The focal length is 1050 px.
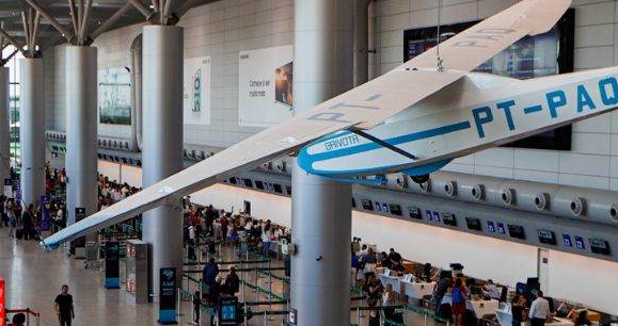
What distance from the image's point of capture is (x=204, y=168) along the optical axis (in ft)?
29.2

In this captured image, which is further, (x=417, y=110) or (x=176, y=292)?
(x=176, y=292)

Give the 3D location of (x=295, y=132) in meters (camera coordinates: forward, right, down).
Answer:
(8.71, -0.12, -0.25)

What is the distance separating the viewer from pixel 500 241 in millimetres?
25782

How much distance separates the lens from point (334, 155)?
11.2 m

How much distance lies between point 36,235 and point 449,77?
31361 mm

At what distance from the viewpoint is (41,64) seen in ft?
141

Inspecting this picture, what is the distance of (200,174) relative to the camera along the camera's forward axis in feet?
28.6

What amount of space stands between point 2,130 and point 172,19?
88.9 feet

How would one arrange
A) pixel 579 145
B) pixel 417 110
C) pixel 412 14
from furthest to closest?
pixel 412 14, pixel 579 145, pixel 417 110

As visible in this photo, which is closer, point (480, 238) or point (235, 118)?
point (480, 238)

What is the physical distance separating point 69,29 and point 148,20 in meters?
28.0

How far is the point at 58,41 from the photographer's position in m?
69.6

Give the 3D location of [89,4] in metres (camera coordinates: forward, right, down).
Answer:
(32.66, -6.87, -4.95)

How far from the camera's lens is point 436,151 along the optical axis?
9.86 meters

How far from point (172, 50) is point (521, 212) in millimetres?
9238

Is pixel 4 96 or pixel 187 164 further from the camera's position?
pixel 4 96

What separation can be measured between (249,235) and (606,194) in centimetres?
1540

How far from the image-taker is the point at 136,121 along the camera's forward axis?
49.4 meters

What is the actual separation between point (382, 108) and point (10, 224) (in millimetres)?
35315

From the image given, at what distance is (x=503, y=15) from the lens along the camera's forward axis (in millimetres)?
11860

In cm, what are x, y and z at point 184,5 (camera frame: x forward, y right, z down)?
(2676, -318, -400)

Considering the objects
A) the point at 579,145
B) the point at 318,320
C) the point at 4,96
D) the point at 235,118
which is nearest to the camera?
the point at 318,320
